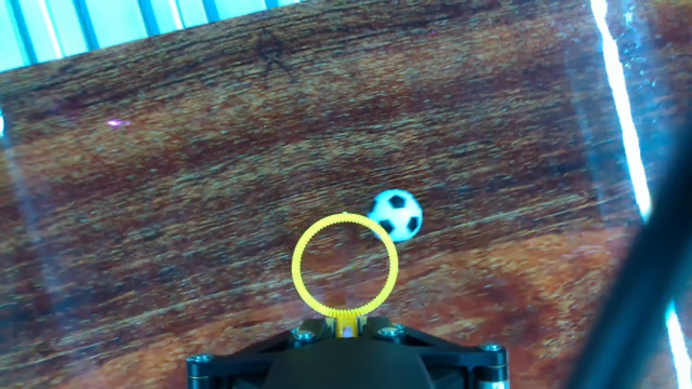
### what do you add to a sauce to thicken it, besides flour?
A cornstarch slurry

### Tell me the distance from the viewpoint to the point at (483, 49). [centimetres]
32.1 cm.

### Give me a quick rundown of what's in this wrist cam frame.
The camera looks down at a dark brown wood-grain surface, with a black gripper at the bottom edge and a yellow ring extending from it. A small black-and-white soccer-style ball sits next to the ring. There are bright reflections on the surface, a pale blue ribbed area at the top left and a blurry dark bar on the right.

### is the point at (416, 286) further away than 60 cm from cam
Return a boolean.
False

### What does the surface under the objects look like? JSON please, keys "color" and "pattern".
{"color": "dark reddish brown", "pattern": "wood grain"}

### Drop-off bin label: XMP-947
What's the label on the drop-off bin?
The drop-off bin label is XMP-947.

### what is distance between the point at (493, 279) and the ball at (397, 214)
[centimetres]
7.9 cm.

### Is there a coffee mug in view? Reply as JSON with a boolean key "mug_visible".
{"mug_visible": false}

